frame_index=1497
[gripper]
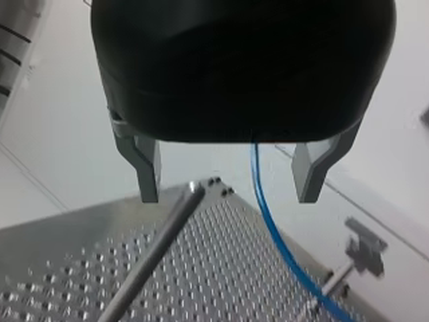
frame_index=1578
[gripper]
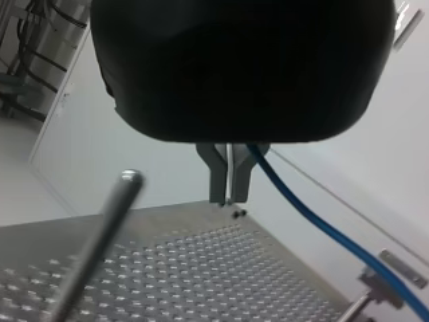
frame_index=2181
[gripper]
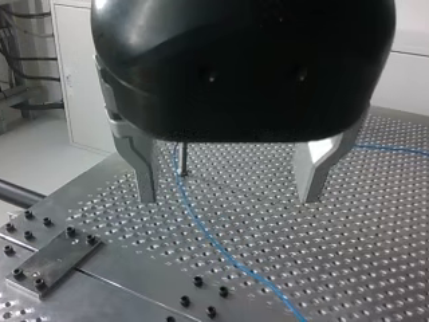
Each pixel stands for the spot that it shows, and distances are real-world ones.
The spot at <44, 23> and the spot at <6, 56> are 26.8 centimetres apart.
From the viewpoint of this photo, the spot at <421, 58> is 126.3 centimetres away.
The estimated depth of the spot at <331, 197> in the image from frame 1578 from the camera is 105.7 centimetres.
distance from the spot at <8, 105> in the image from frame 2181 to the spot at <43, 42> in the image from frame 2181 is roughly 37.7 centimetres
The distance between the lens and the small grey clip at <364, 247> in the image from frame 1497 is 46.8 centimetres.
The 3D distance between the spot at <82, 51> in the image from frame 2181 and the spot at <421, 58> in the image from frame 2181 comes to 132.3 centimetres.
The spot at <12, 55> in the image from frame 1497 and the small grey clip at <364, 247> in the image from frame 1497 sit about 181.5 centimetres from each other.
